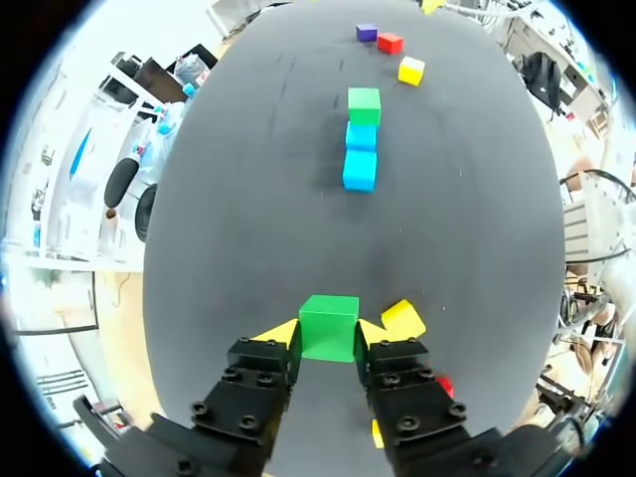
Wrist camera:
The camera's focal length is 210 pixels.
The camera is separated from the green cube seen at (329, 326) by 103 mm.
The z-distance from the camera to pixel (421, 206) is 202 mm.
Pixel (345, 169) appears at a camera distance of 188 mm.
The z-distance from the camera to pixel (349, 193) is 216 mm.
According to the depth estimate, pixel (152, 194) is 774 mm from the camera.
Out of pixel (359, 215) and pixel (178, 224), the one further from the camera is pixel (178, 224).
